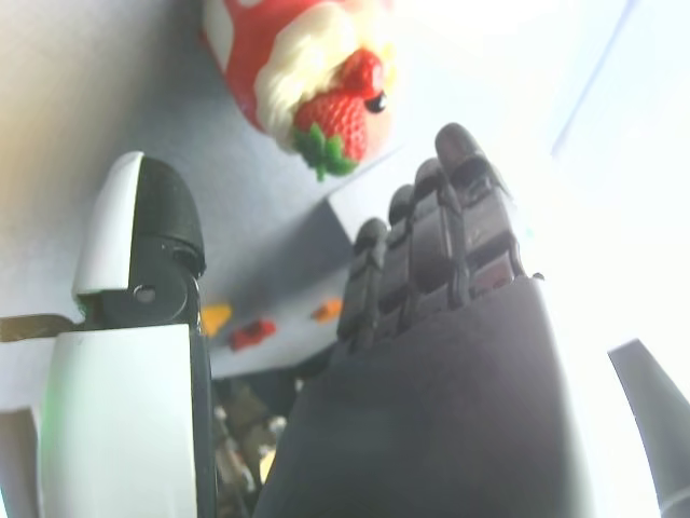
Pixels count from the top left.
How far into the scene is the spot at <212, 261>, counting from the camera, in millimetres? Approx. 266 millimetres.
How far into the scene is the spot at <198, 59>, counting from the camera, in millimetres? Approx. 134 millimetres.
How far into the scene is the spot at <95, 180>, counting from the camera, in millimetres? Approx. 155 millimetres.
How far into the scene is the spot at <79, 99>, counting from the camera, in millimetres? Approx. 123 millimetres.
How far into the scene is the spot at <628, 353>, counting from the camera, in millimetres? Approx. 510 millimetres.
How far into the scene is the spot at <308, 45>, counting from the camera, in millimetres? Approx. 101 millimetres.
